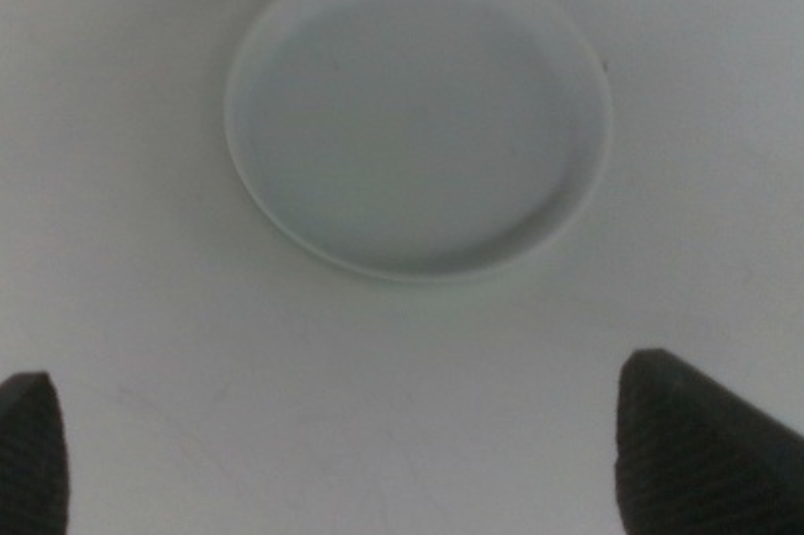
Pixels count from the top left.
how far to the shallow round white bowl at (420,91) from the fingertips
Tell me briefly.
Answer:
Right now, the shallow round white bowl at (420,91) is 384 millimetres from the gripper tips.
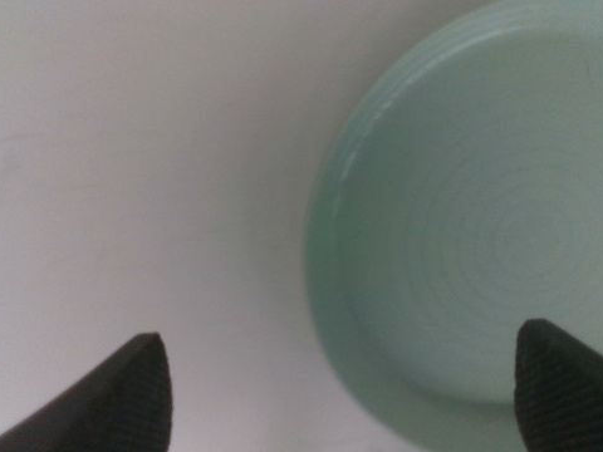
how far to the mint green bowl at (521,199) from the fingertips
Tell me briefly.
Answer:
Right now, the mint green bowl at (521,199) is 129 millimetres from the gripper tips.
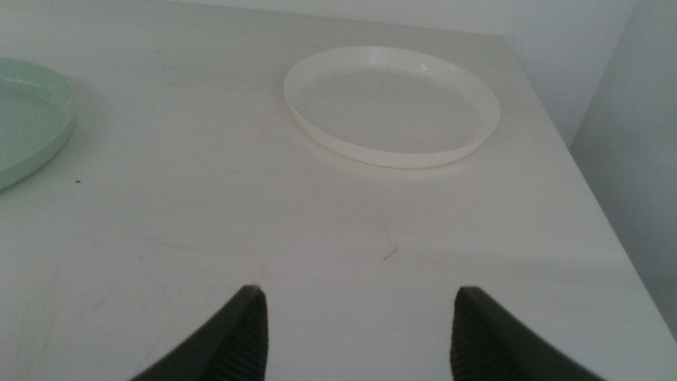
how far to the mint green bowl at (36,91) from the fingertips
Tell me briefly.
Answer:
Right now, the mint green bowl at (36,91) is 393 millimetres from the gripper tips.
